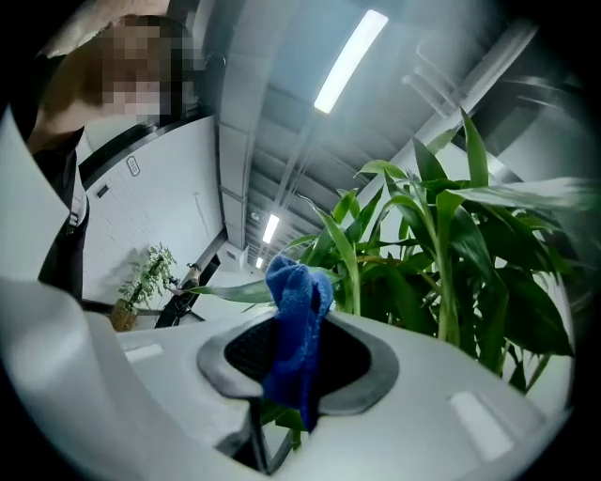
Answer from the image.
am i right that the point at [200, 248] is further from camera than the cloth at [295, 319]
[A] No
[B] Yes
[B] Yes
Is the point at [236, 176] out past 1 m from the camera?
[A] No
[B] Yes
[B] Yes
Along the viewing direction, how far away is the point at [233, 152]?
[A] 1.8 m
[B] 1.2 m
[A] 1.8 m
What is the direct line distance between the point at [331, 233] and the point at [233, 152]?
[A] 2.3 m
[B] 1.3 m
[A] 2.3 m
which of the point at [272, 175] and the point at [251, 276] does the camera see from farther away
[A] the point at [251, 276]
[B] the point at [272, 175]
[A] the point at [251, 276]
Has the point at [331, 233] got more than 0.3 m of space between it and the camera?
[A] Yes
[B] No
[B] No
